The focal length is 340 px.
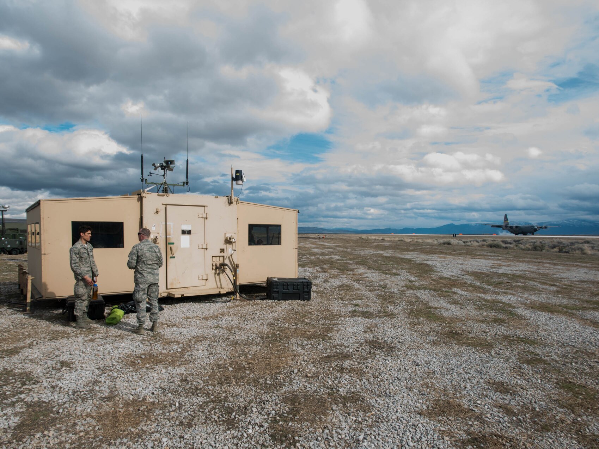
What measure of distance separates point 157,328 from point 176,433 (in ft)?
14.2

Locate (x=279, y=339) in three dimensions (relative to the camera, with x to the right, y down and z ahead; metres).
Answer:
(-0.43, 2.53, 7.50)

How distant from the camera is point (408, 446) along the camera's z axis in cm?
395

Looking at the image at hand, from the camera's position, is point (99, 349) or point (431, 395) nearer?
point (431, 395)

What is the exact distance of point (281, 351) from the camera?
6.80 meters

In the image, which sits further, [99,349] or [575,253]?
[575,253]

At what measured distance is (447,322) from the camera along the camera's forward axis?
8.86 metres

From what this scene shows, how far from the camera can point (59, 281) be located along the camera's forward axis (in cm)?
914

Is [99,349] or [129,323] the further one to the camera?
[129,323]

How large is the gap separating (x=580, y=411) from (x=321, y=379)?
12.1 feet

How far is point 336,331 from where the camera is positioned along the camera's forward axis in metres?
8.08

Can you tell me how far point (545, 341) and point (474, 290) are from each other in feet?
19.1

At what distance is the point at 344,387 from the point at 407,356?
187 centimetres

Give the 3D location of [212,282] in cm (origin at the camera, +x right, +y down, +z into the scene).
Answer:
(-277, 186, 1098)

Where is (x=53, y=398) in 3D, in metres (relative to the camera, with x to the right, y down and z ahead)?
(-3.48, 2.46, 4.91)

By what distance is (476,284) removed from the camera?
14509 millimetres

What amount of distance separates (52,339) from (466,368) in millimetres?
8217

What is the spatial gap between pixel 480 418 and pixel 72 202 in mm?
10247

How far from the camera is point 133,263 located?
745cm

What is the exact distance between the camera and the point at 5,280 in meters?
15.3

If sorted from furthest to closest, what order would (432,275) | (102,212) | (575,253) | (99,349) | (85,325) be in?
(575,253) → (432,275) → (102,212) → (85,325) → (99,349)

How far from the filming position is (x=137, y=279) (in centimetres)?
763

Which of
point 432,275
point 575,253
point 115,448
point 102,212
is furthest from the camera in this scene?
point 575,253
